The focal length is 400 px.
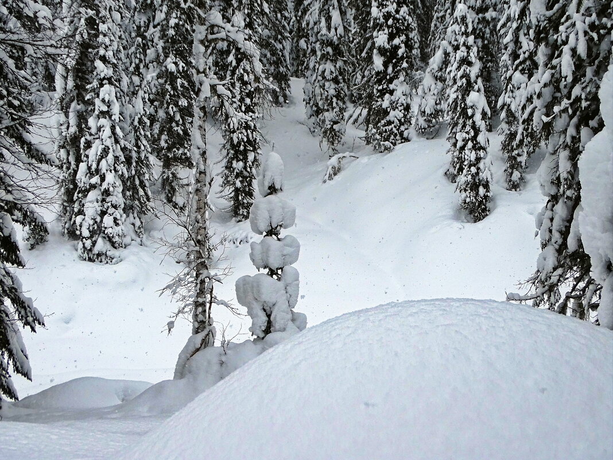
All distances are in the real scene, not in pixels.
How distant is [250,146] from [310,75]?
7.43 m

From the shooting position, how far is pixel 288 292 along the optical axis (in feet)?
26.4

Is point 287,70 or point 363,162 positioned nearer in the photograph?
point 363,162

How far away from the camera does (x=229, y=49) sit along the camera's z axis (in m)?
15.1

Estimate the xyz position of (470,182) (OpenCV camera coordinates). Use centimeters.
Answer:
(528, -152, 1298)

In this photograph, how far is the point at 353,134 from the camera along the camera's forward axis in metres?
25.0

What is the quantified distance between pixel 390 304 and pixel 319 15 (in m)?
20.6

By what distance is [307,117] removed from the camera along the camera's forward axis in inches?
896

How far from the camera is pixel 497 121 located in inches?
732

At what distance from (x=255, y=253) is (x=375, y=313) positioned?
6.35 metres

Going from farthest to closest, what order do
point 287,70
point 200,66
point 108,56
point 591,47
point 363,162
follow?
point 287,70 → point 363,162 → point 108,56 → point 200,66 → point 591,47

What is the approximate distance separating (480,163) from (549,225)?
7349 millimetres

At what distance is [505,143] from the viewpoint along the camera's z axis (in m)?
11.8

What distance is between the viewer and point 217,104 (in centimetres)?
800

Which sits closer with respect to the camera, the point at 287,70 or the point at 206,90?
the point at 206,90

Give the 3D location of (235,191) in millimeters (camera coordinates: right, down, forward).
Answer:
(-2853, -1548, 16219)

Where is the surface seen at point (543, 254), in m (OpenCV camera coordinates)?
(3.58, 0.37, 6.08)

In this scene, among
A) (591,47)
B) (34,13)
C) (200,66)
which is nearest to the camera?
(591,47)

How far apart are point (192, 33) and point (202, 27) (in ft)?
4.55

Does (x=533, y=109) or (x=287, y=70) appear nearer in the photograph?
(x=533, y=109)

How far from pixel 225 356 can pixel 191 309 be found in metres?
1.17

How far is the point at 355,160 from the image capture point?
19078mm

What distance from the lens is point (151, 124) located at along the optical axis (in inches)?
725
